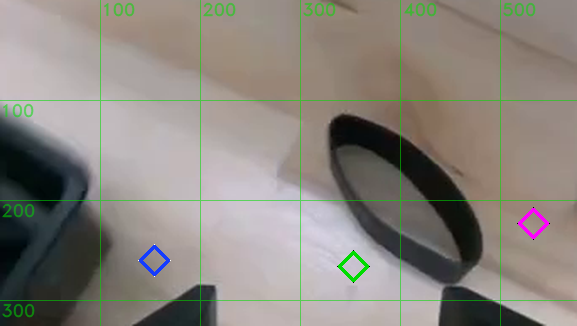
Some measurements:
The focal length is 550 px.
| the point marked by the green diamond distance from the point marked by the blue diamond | 6.5 centimetres |
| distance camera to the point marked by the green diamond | 16.9 centimetres |
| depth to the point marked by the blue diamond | 17.8 centimetres |
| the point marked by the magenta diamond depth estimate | 16.7 centimetres |
